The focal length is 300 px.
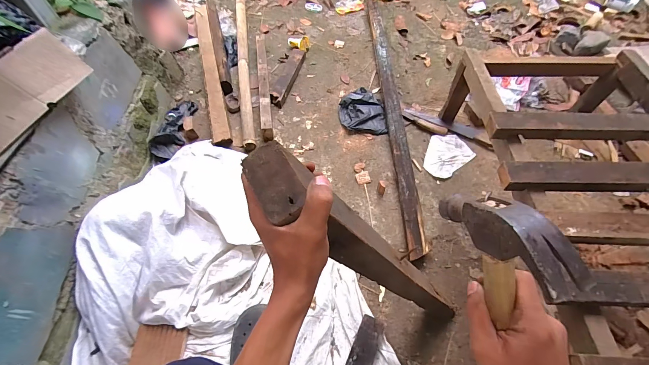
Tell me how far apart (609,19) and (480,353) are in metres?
2.068

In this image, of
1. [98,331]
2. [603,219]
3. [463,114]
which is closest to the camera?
[603,219]

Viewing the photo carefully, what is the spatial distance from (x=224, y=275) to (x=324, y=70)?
0.993 meters

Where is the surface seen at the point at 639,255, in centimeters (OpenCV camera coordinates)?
(93.2, 21.7, 88.0)

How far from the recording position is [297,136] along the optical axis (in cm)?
115.2

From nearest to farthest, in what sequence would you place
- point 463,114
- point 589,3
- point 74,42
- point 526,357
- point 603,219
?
point 526,357
point 603,219
point 74,42
point 463,114
point 589,3

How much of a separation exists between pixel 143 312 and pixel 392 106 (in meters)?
1.044

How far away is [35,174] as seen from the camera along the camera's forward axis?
2.275ft

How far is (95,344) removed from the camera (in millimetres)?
698

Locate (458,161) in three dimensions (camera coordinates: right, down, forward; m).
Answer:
(0.484, -0.077, 1.072)

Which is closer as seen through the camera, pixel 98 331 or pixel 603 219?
pixel 603 219

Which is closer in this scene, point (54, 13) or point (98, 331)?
point (98, 331)

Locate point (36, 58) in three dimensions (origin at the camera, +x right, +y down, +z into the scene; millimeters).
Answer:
(-697, -300, 719)

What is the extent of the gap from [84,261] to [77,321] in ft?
0.514

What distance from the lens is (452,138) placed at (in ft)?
3.698

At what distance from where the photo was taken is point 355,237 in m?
0.330

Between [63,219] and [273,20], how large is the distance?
134.8 cm

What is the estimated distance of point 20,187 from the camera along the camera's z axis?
653 mm

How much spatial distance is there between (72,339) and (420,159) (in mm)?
1115

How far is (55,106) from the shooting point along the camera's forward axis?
751mm

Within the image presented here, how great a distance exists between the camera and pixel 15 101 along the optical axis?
0.670 meters

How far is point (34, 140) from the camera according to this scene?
69.1cm

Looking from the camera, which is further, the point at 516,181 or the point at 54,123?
the point at 54,123
